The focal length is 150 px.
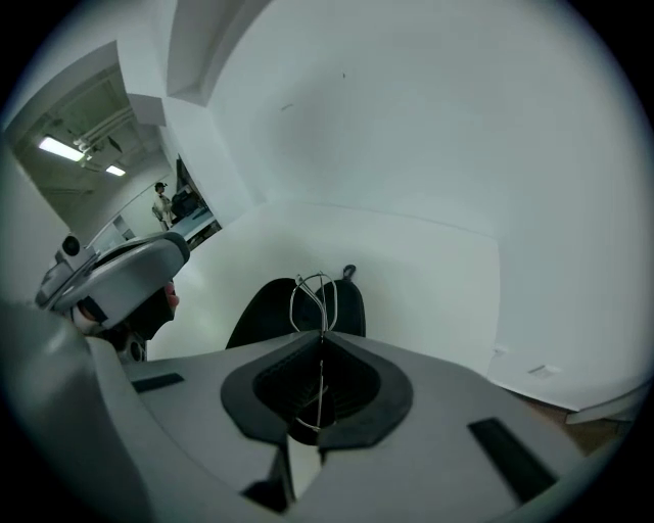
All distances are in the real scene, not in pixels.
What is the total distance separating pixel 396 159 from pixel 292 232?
281 millimetres

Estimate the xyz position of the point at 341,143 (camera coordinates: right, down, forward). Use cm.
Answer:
(3.0, -23.7, 27.5)

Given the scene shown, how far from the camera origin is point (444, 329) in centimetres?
14.1

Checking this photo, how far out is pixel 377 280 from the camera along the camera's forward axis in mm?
217

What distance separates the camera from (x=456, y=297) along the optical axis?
0.159 metres

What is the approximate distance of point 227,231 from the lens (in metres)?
0.538

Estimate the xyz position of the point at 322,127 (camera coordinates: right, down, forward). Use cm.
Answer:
(-1.0, -28.0, 27.2)

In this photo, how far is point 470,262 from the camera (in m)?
0.184

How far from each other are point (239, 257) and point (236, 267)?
0.114 feet

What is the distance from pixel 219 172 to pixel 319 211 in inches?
25.75

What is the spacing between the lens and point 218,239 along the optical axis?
0.512 meters

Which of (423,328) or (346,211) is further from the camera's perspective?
(346,211)

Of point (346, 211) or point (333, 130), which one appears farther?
point (346, 211)

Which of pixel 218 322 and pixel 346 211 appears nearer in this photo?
pixel 218 322

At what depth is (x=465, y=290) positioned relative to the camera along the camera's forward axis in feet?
0.526

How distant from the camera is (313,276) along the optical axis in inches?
9.85

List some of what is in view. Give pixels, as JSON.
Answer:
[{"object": "glasses", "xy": [313, 294]}, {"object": "case", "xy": [268, 314]}]

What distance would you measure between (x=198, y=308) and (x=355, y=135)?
0.486 meters
